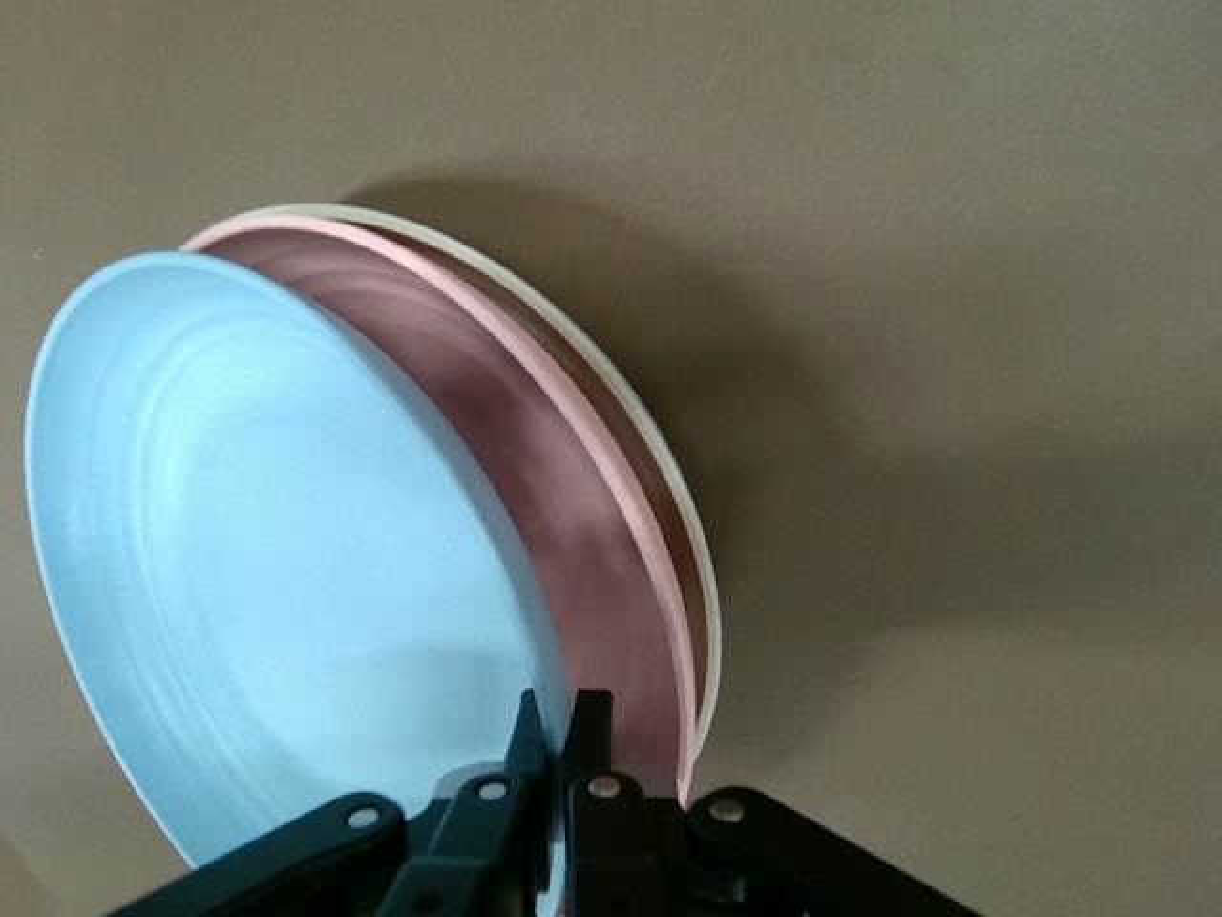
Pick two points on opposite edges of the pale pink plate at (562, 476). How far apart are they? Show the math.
Real size ≈ 15.6 cm
Edges: (298, 217), (696, 691)
Size in pixels = √((696 − 298)² + (691 − 217)²) = 619 px
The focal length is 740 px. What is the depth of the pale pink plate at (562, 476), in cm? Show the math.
Distance = focal length × real size / size in pixels = 740 × 15.6 / 619 = 18.6 cm
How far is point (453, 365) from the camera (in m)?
0.189
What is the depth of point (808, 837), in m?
0.103
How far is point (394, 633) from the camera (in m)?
0.212
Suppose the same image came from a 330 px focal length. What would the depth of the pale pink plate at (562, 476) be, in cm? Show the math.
Distance = focal length × real size / size in pixels = 330 × 15.6 / 619 = 8.3 cm
